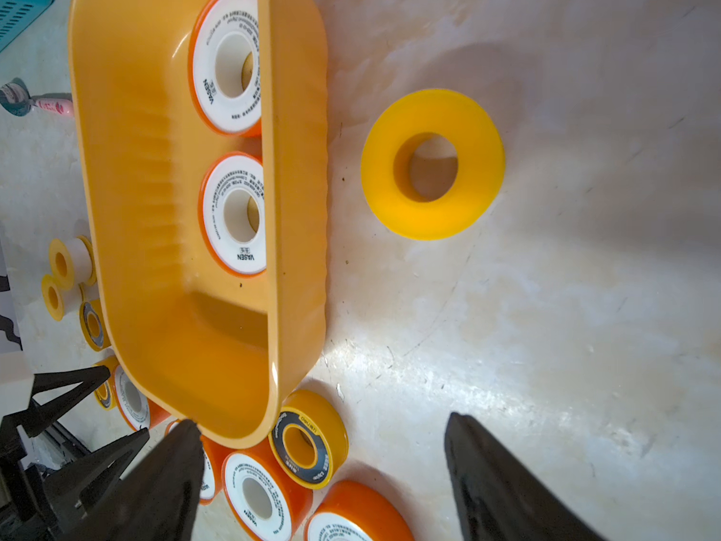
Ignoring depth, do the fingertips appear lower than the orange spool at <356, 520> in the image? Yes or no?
No

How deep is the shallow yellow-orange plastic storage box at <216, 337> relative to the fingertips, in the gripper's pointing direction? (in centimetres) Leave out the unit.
14.3

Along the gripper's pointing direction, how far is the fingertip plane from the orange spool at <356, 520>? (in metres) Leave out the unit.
0.045

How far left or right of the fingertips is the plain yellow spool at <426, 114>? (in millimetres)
right: 40

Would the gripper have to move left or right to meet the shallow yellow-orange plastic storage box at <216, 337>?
left

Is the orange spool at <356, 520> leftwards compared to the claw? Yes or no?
No

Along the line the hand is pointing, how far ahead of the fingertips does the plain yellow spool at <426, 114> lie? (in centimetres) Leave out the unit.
8.0

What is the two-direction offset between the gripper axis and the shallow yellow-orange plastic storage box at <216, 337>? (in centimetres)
left: 9.2 and down: 8.6

